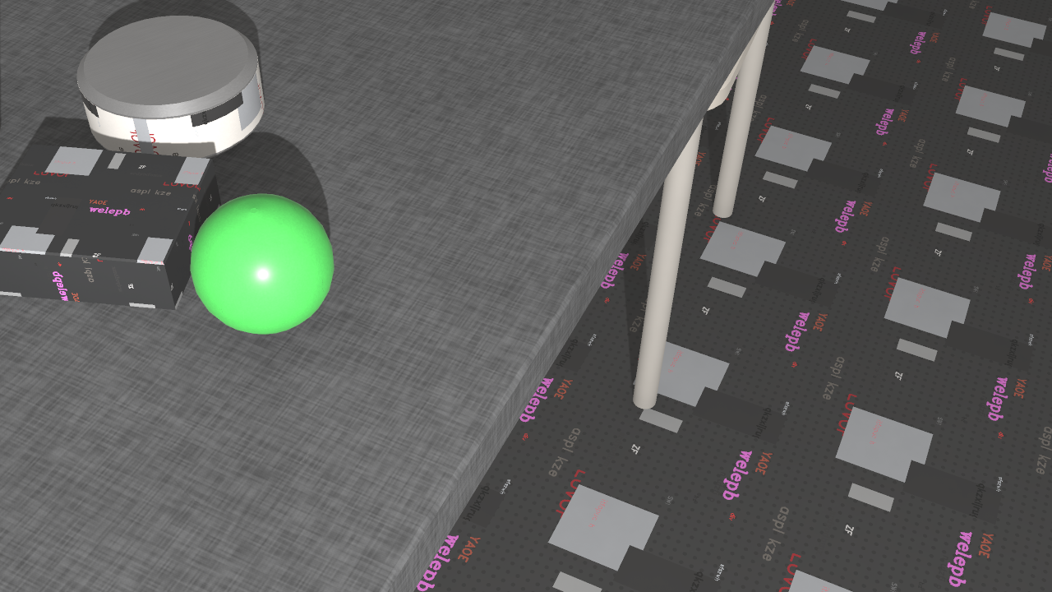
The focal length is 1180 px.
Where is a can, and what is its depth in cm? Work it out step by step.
Pixel: (172, 87)
Edge pixels: (77, 77), (262, 92)
Span in the image = √((262 - 77)² + (92 - 77)²) = 186 px
True span ≈ 8.5 cm
Depth = focal length · true span / span in the image = 1180 · 8.5 / 186 = 53.9 cm
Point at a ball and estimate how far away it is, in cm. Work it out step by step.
Pixel: (261, 264)
Edge pixels: (191, 263), (333, 263)
Span in the image = 333 - 191 = 142 px
True span ≈ 5.5 cm
Depth = focal length · true span / span in the image = 1180 · 5.5 / 142 = 45.7 cm
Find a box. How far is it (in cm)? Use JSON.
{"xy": [103, 225], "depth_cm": 49.3}
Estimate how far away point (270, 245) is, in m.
0.452
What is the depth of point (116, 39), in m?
0.579
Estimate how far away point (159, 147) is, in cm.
55.4
